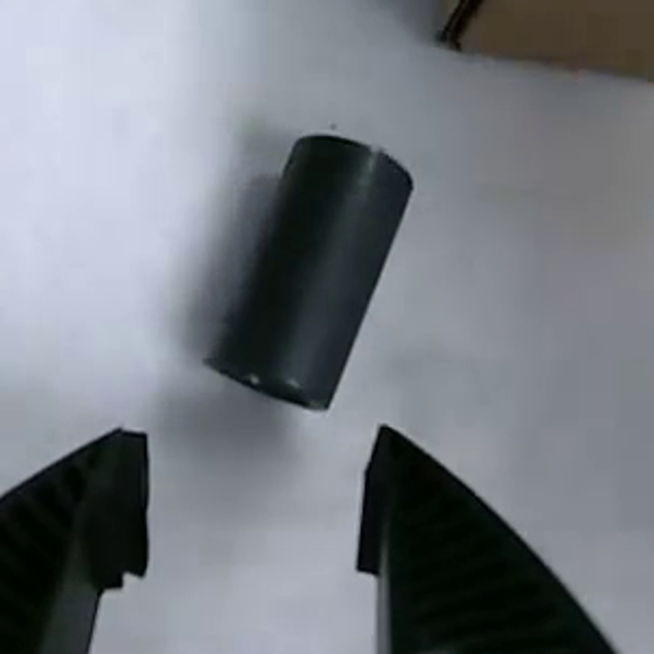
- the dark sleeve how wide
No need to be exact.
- approx. 2 cm
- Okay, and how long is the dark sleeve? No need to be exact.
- approx. 4 cm
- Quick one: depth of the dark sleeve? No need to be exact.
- approx. 15 cm
